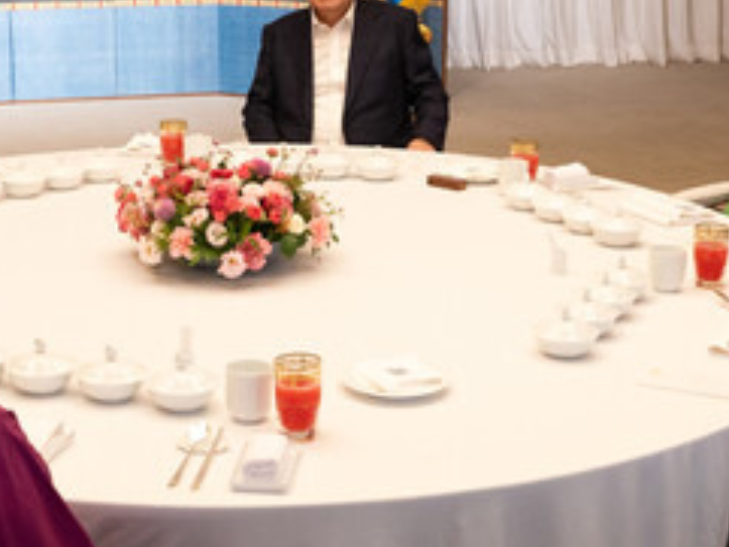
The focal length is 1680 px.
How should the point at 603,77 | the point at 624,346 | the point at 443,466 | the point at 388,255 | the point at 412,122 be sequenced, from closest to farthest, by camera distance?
the point at 443,466 < the point at 624,346 < the point at 388,255 < the point at 412,122 < the point at 603,77

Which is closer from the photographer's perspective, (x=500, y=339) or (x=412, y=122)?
(x=500, y=339)

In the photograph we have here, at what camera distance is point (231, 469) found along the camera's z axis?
247cm

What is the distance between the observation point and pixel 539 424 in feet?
8.69

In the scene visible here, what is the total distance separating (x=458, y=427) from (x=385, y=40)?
9.13ft

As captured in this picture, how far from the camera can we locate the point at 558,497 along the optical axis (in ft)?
8.11

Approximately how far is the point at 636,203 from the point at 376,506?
188cm

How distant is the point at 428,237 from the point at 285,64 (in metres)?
1.65

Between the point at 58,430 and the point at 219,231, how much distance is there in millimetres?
857

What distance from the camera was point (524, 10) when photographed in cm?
1103

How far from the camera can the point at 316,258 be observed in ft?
11.8

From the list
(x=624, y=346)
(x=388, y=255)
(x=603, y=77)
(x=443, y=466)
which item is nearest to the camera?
(x=443, y=466)

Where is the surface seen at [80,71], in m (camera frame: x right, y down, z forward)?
(-1.56, -1.11, 9.15)

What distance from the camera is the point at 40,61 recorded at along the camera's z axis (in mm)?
9090

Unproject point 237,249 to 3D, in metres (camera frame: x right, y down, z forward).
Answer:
(-0.25, -0.05, 3.35)

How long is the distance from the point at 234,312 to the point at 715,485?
39.4 inches

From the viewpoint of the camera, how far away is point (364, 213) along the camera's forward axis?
158 inches

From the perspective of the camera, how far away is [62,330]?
10.1 ft

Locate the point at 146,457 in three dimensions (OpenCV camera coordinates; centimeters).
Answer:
(-33, 28, 251)

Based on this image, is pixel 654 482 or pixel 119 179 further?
pixel 119 179

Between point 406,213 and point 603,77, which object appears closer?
point 406,213

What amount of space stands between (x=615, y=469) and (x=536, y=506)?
0.45 feet

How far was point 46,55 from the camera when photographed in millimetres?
9091
